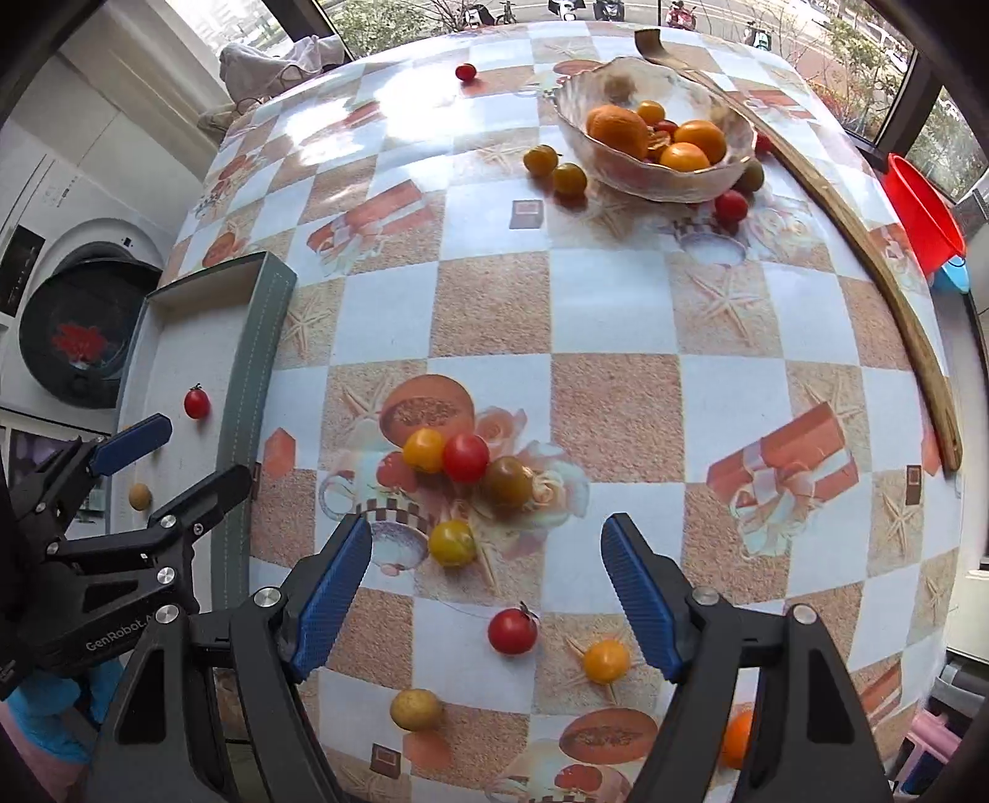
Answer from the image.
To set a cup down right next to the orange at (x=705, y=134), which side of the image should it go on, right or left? right
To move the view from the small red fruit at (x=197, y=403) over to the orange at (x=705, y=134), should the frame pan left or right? right
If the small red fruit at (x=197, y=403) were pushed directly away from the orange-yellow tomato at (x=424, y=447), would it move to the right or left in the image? left
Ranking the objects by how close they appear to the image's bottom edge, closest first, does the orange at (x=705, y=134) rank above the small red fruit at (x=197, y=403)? no
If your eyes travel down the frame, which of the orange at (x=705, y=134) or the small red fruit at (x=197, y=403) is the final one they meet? the small red fruit
